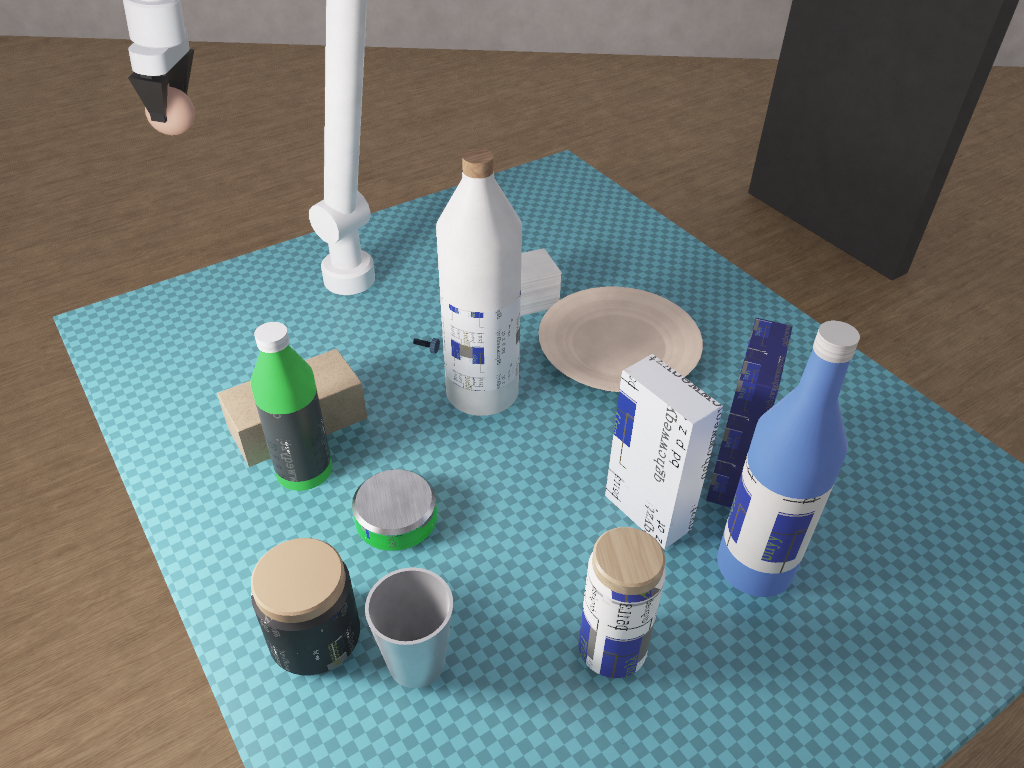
| 3D distance between the cup seen at <411, 618> and the jar seen at <305, 606> | 110 mm. |
| 3D distance between point <239, 175> and the bottle seen at <789, 472> | 2364 mm. |
| 3D distance between point <300, 224> and point <315, 238> | 1274 mm. |
| 3D distance between point <663, 540> and point <626, 622> | 178 mm. |
